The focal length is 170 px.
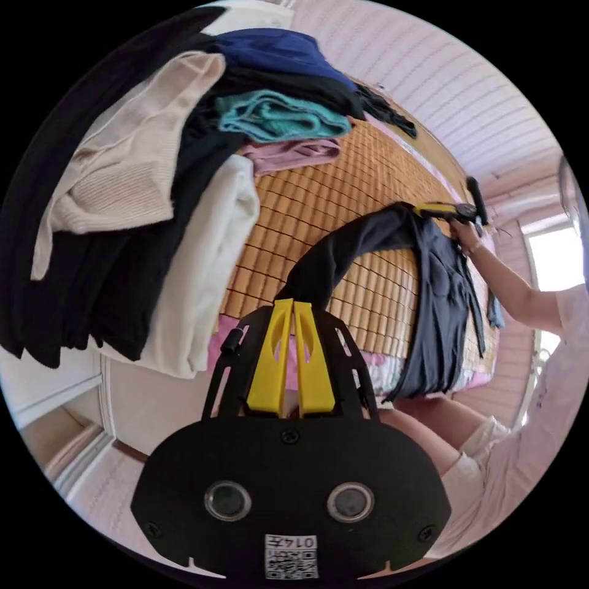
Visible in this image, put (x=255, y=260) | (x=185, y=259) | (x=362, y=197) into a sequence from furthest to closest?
(x=362, y=197) → (x=255, y=260) → (x=185, y=259)

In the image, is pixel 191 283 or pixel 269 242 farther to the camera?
pixel 269 242

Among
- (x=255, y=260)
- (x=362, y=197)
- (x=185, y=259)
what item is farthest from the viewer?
(x=362, y=197)

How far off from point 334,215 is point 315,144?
19.7cm

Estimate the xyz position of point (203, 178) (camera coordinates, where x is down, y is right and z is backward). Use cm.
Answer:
(-14.0, -11.1, -15.4)

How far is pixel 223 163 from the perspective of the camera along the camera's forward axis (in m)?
0.170

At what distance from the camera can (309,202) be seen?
13.90 inches

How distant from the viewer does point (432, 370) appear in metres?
0.444

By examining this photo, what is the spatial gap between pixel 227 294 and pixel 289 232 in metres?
0.171

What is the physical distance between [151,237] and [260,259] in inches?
7.85

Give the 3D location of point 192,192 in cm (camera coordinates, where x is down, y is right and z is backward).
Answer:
(-11.8, -11.8, -14.8)

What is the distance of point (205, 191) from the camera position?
6.45 inches

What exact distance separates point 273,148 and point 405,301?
1.706 feet

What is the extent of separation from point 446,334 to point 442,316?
7.1 cm

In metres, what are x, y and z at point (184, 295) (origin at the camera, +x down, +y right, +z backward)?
(-0.004, -0.121, -0.161)

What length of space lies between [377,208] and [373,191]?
0.063m

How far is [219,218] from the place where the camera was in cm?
17.3

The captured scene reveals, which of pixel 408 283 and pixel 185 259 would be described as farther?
pixel 408 283

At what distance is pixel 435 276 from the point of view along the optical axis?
1.474ft

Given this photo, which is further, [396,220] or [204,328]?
[396,220]

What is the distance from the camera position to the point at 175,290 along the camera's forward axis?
157 mm

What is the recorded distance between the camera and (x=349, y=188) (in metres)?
0.395

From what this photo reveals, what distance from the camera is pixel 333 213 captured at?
0.370m
